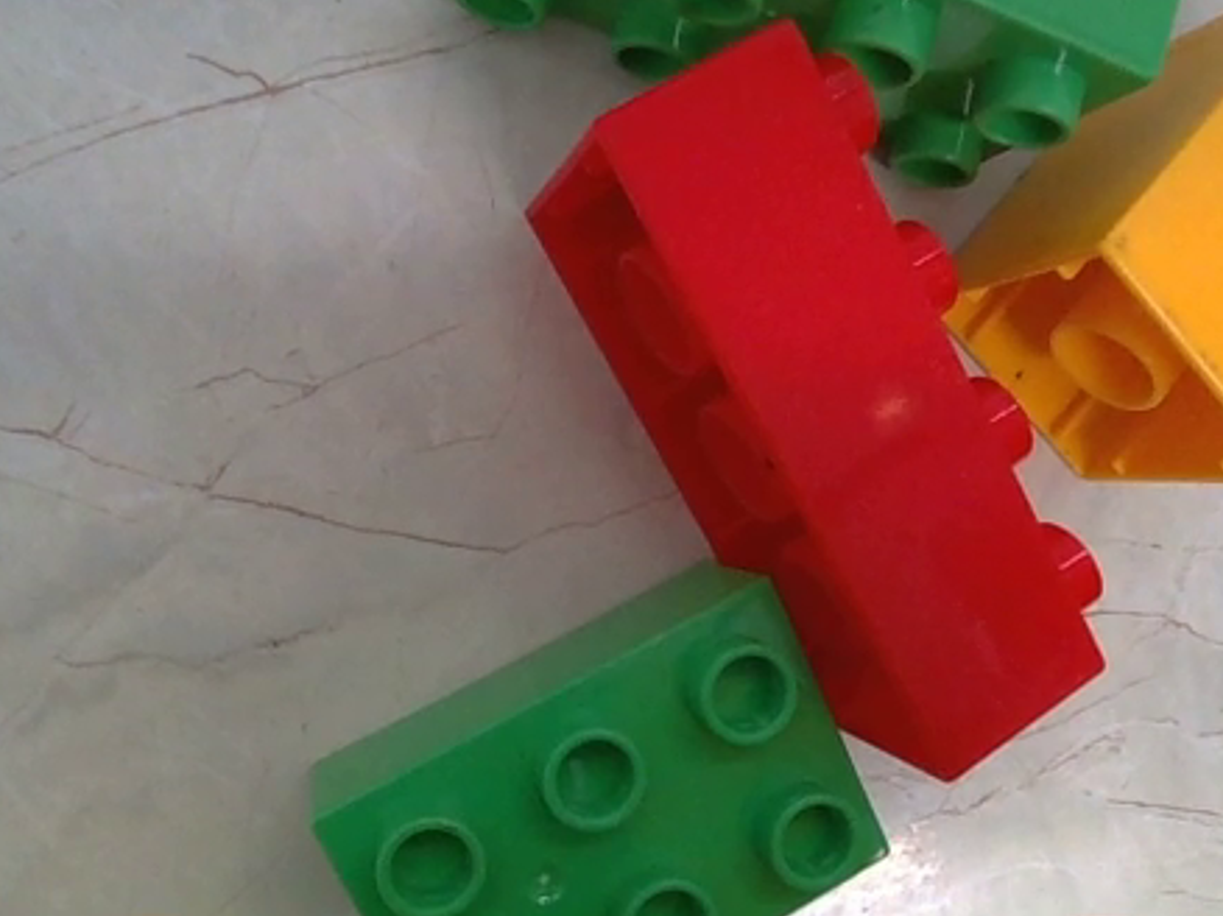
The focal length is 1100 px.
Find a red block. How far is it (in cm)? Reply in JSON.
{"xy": [749, 286], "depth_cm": 8.8}
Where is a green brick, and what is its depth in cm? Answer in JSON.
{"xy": [593, 819], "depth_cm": 9.7}
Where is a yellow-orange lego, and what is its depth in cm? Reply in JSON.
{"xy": [1207, 275], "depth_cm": 9.8}
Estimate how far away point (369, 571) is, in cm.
11.3
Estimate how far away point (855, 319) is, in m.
0.090
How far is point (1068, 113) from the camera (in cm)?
9.8
